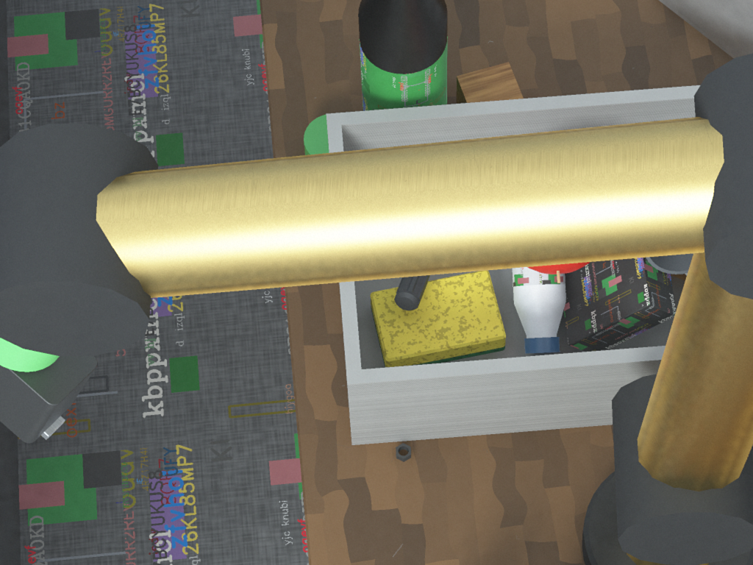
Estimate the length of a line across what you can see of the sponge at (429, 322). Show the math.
True span ≈ 10.7 cm
Opposite edges: (377, 333), (498, 309)
Span in pixels = √((498 - 377)² + (333 - 309)²) = 123 px
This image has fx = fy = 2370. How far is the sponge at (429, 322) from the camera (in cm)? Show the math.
Distance = focal length × true span / span in pixels = 2370 × 10.7 / 123 = 206.2 cm
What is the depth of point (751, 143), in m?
1.40
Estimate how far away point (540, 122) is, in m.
2.06
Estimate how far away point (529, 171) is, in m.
1.45
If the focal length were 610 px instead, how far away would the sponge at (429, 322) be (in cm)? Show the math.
Distance = focal length × true span / span in pixels = 610 × 10.7 / 123 = 53.1 cm
